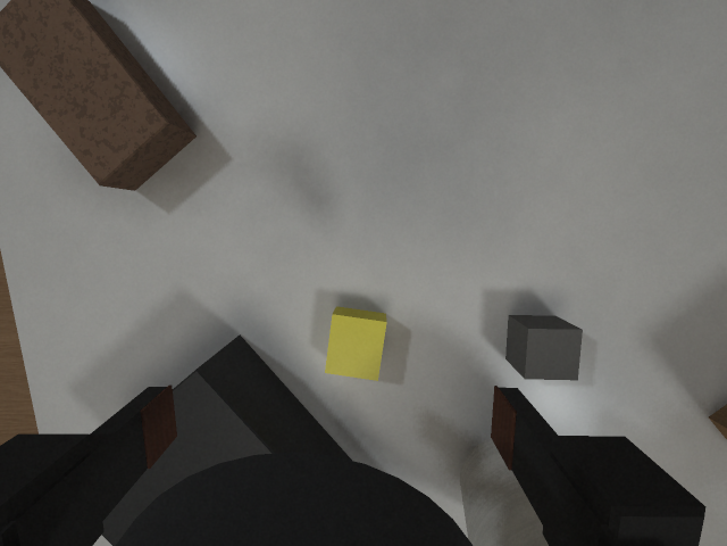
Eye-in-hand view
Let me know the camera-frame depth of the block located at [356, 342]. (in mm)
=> 200 mm
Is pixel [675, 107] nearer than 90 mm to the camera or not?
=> no
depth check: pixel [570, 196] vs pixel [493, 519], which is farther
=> pixel [570, 196]
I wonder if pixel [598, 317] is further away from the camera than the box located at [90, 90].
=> yes
